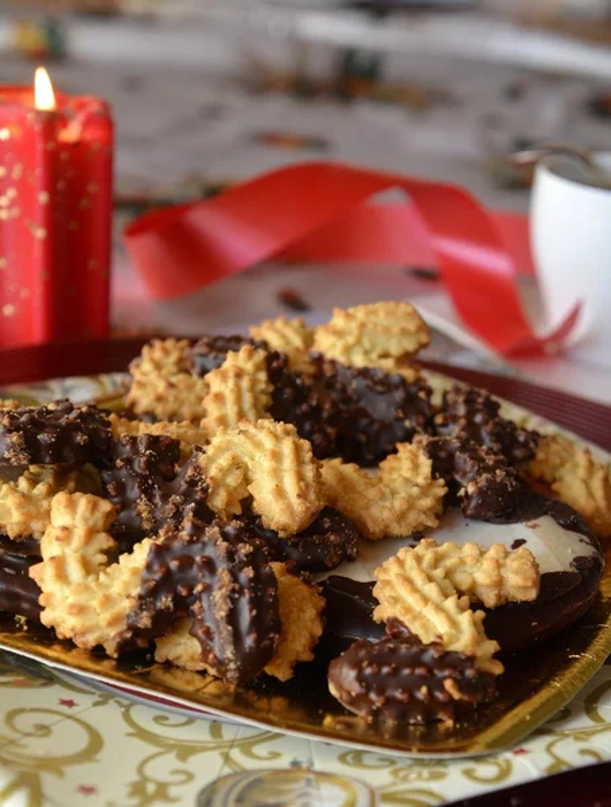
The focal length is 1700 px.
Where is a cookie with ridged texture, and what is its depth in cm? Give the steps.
Position in the image: (288, 642)
Endpoints: (156, 659), (320, 615)
Size in the image = sqrt((320 - 156)^2 + (659 - 615)^2) = 170 px
True size: about 4.6 cm
Distance = focal length * true size / size in the image = 1700 * 4.6 / 170 = 46.0 cm
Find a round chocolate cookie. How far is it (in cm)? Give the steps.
Position in the image: (508, 620)
Endpoints: (327, 601), (602, 556)
Size in the image = sqrt((602 - 327)^2 + (601 - 556)^2) = 279 px
True size: about 8.1 cm
Distance = focal length * true size / size in the image = 1700 * 8.1 / 279 = 49.4 cm
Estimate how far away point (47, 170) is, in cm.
70.6
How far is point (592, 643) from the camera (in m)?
0.49
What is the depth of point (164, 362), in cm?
57.5
